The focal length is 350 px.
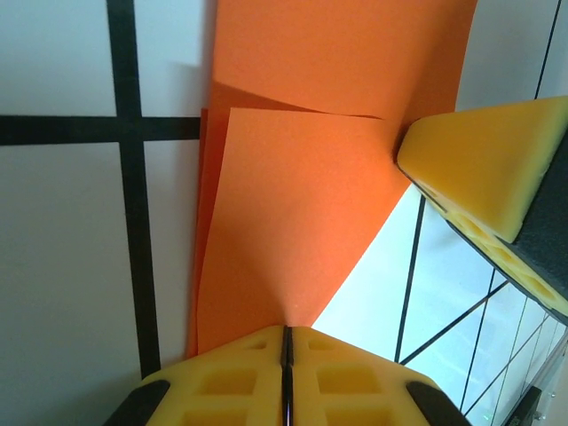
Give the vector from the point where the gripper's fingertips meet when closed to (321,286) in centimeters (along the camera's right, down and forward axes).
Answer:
(1.0, -1.4, 0.6)

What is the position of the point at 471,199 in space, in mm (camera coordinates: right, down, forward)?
(46, -4, 85)

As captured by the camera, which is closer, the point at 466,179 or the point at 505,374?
the point at 466,179

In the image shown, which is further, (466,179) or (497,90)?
(497,90)

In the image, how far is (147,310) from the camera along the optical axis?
68 millimetres

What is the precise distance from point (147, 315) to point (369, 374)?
4.5cm

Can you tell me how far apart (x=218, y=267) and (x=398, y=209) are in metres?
0.068

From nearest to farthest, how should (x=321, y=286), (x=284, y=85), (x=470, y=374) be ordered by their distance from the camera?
(x=284, y=85) → (x=321, y=286) → (x=470, y=374)

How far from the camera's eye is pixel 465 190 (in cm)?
8.7

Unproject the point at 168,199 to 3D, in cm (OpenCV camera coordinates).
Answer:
(-2.1, -0.3, 6.5)

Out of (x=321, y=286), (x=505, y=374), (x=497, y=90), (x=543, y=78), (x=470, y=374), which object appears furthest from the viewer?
(x=505, y=374)

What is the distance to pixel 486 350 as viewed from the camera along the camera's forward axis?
0.794 feet

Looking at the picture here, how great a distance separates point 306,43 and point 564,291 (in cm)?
7.9

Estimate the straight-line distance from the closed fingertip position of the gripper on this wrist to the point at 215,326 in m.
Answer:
0.024

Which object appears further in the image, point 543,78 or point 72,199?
point 543,78

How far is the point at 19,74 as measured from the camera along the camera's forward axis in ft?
0.153

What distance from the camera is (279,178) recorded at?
8.0 centimetres

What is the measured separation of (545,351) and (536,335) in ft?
0.364

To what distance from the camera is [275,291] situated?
8.8cm

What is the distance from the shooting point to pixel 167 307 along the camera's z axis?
0.230 ft

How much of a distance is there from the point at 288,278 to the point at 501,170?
0.057m

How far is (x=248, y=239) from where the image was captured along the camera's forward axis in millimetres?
78

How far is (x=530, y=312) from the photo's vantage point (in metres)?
0.310

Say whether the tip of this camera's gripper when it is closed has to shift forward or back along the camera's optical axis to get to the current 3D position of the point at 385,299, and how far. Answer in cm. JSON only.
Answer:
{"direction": "forward", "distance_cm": 3.5}

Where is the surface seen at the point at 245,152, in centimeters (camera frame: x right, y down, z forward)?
(-0.8, -1.3, 7.2)

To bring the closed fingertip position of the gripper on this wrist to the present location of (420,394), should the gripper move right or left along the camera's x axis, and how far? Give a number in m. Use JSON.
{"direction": "right", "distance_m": 0.022}

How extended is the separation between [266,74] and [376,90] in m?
0.037
